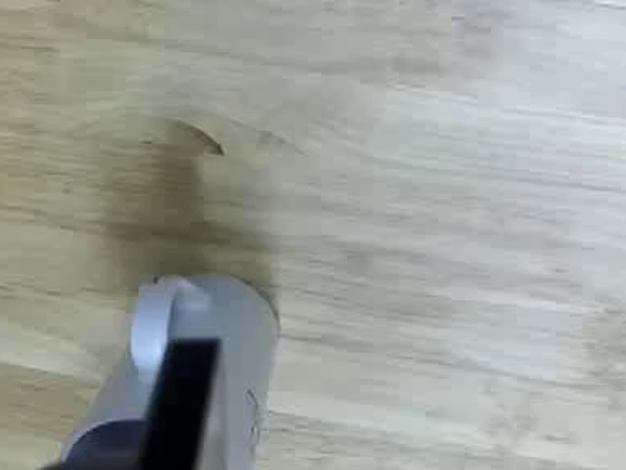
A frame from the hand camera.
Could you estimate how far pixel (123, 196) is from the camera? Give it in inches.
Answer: 24
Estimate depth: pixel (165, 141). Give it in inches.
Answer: 23
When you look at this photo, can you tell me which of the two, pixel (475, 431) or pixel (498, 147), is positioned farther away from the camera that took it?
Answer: pixel (475, 431)
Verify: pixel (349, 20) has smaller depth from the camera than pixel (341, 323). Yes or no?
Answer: yes
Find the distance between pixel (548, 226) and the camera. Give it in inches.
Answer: 22
